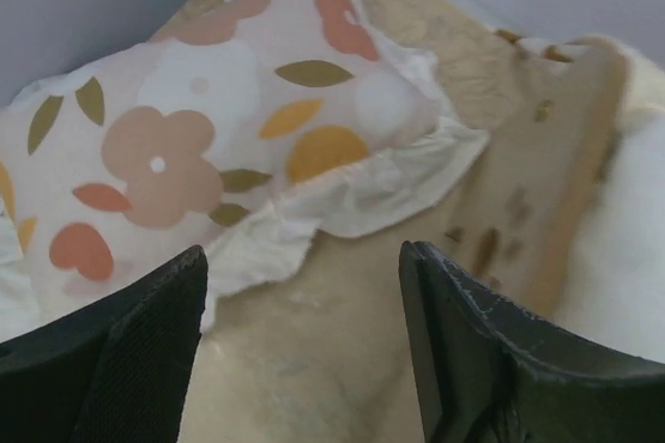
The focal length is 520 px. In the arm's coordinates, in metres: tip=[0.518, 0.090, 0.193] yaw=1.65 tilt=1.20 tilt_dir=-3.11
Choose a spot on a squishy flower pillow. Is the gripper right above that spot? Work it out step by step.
Squishy flower pillow: at (170, 145)
Going straight down, the gripper lands at: (292, 304)
Gap right in the picture ≈ -0.065 m
Gap up in the picture ≈ 0.068 m
Picture right, in the arm's axes = (cos(yaw), sin(yaw)) = (cos(1.65), sin(1.65)) = (-0.079, 0.997)
Picture up, in the arm's axes = (-sin(yaw), cos(yaw)) = (-0.997, -0.079)
Move = gap right × picture right + gap up × picture up = -0.065 × (-0.079, 0.997) + 0.068 × (-0.997, -0.079) = (-0.063, -0.070) m
Target = tip + move = (0.518, 0.090) + (-0.063, -0.070) = (0.455, 0.020) m
Distance to move = √((-0.063)² + (-0.070)²) = 0.094 m
Lined up (within 0.02 m)? 0.094 ≥ 0.02, so no
